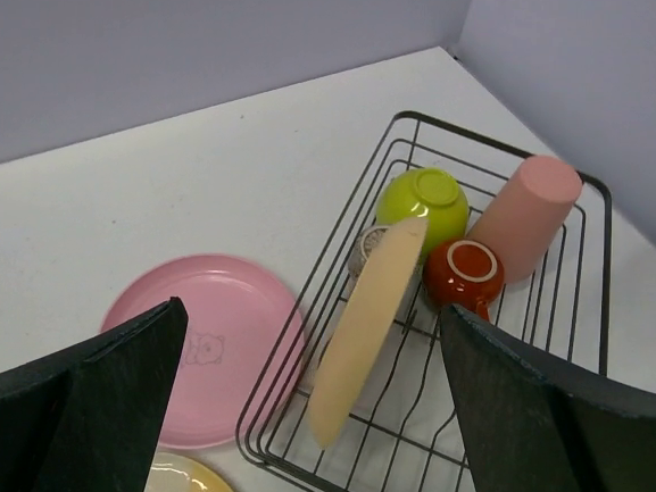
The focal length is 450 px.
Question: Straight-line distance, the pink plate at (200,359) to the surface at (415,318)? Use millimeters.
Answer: 230 millimeters

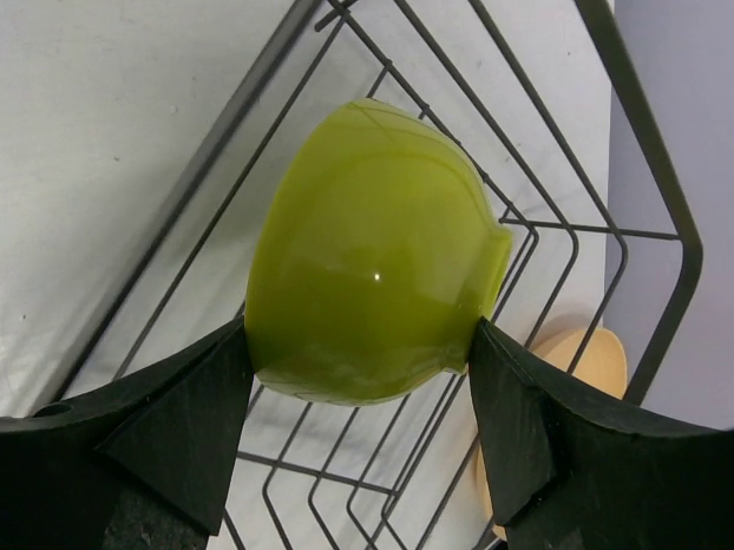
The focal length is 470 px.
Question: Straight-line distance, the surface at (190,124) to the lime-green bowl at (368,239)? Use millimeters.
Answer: 112 millimeters

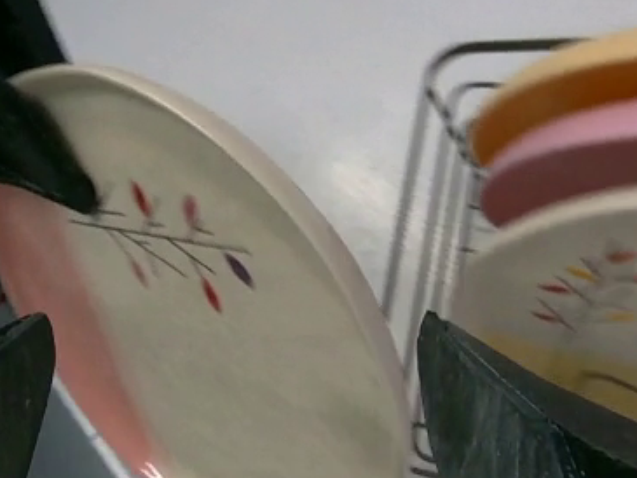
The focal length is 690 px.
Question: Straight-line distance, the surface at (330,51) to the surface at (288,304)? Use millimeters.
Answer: 414 millimeters

